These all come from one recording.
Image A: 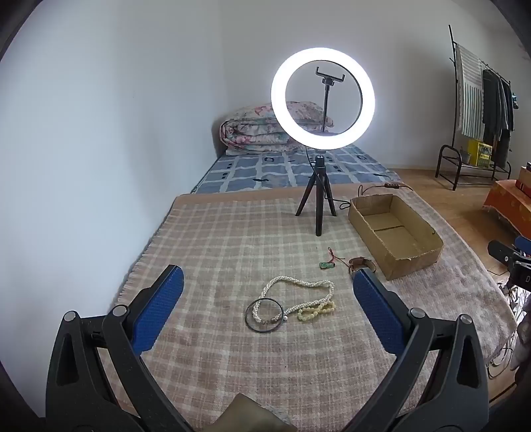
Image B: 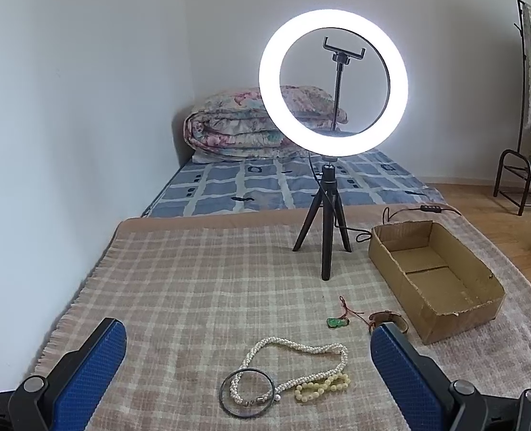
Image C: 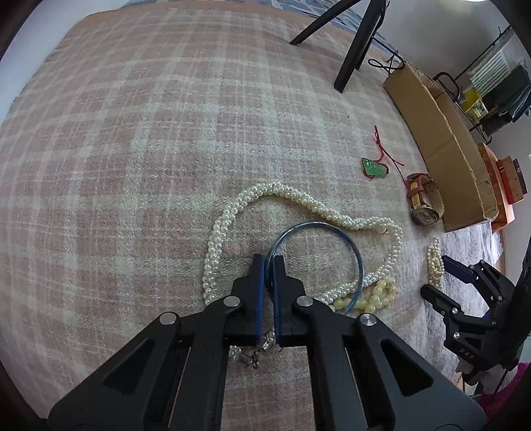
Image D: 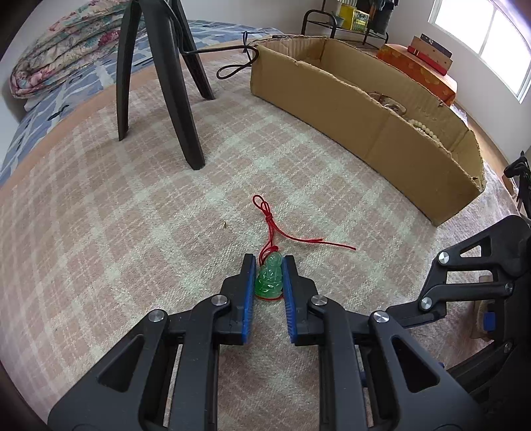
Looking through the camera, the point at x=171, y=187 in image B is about 108.8 cm away.
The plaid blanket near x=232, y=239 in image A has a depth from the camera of 53.6 cm.
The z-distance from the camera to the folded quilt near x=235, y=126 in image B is 127.6 cm.
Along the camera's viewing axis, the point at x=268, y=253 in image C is 12.2 cm out.
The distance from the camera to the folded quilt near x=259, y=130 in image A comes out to 124.4 cm.
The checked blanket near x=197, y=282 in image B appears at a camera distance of 52.9 cm.
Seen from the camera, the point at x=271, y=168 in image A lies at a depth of 103.5 cm.
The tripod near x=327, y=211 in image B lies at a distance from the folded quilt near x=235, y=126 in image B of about 88.1 cm.
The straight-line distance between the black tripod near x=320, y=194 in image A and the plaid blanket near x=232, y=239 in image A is 25.9 cm.
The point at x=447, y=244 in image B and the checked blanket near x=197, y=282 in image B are 51.0 cm apart.
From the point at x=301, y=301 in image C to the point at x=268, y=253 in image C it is 4.6 cm.
